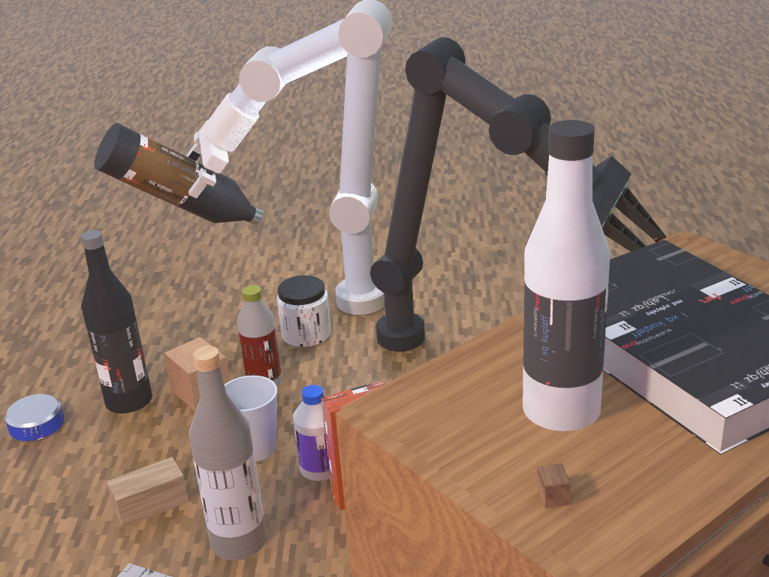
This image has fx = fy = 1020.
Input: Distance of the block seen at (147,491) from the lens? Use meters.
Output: 1.40m.
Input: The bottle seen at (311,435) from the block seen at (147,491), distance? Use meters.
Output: 0.24m.
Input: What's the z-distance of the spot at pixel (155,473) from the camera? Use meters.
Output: 1.42m.
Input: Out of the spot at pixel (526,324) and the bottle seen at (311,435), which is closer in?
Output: The spot at pixel (526,324).
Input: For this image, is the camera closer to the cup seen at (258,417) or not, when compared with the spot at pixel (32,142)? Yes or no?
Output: Yes.
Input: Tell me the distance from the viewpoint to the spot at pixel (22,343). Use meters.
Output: 1.83m.
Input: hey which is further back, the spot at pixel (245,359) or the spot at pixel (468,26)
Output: The spot at pixel (468,26).
